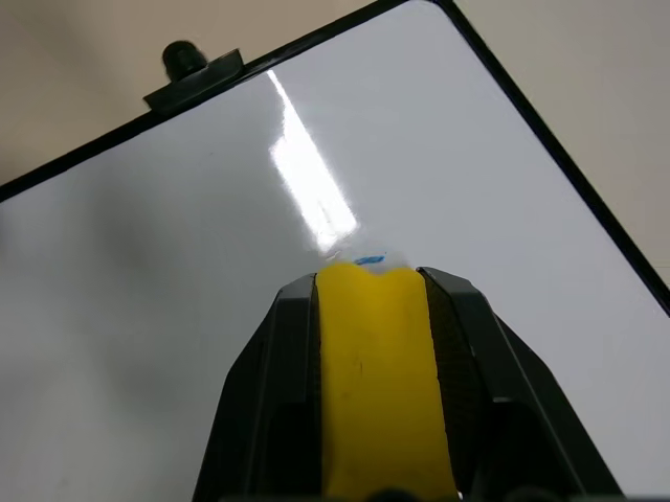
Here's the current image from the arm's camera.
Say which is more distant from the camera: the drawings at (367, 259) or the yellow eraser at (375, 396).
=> The drawings, I'd say.
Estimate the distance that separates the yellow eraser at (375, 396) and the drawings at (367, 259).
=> Around 0.044 meters.
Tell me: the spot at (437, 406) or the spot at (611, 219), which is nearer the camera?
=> Going with the spot at (437, 406).
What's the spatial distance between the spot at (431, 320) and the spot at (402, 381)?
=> ~0.015 meters
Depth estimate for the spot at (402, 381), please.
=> The camera is 0.082 meters from the spot at (402, 381).
